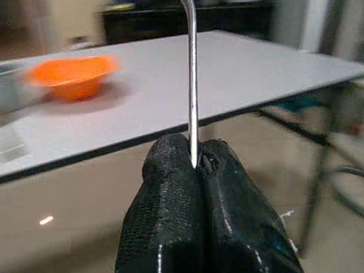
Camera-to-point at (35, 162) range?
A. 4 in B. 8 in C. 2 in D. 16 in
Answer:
D
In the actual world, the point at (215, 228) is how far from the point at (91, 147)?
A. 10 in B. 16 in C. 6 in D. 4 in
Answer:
B
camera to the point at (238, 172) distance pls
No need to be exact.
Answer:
3 in
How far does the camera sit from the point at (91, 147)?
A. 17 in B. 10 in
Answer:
A
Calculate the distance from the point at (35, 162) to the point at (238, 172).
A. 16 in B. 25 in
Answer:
A
